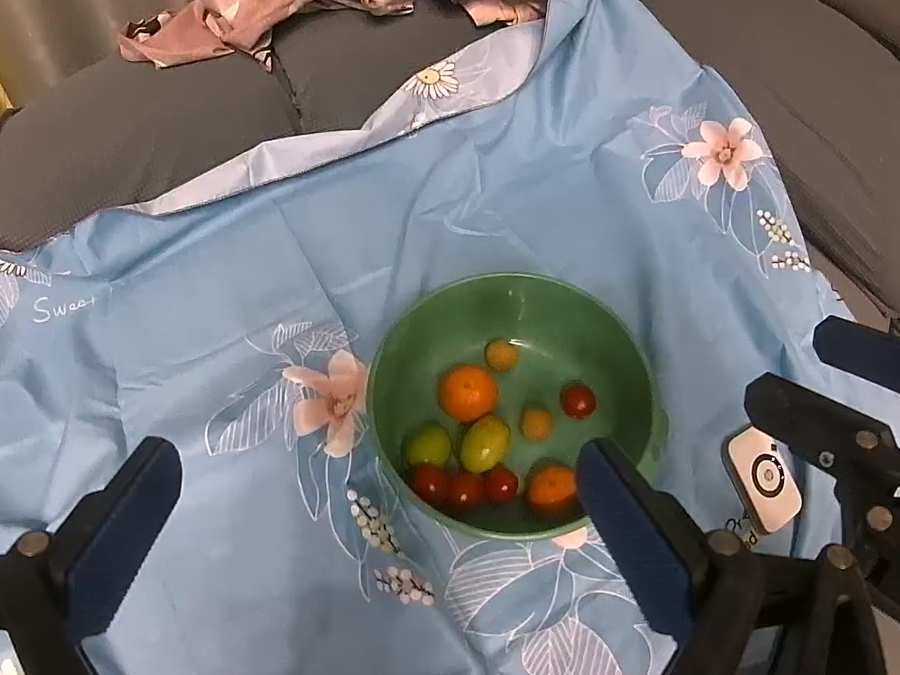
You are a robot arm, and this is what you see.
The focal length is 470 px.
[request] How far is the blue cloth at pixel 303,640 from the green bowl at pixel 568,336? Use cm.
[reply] around 32.3 centimetres
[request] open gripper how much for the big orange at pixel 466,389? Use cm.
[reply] around 4.6 centimetres
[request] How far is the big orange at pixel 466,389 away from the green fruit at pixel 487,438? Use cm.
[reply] around 4.2 centimetres
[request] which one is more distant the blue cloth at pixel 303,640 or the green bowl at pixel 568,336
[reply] the green bowl
